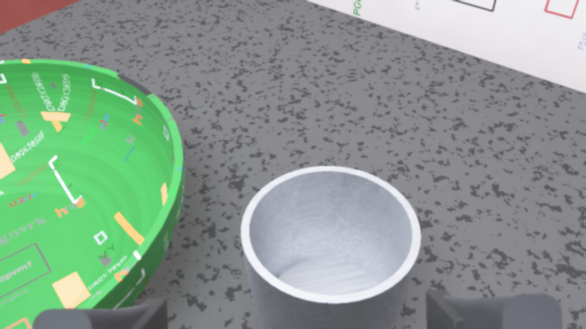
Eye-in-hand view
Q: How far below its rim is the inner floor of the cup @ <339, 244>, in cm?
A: 6.1
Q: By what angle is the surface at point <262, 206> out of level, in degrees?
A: 88
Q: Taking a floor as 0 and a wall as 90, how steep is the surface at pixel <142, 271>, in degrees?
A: 84
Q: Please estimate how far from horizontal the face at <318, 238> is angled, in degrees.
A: 84
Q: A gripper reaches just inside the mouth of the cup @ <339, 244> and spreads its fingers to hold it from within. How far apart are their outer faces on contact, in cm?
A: 6.8
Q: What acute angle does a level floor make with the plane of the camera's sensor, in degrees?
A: 48
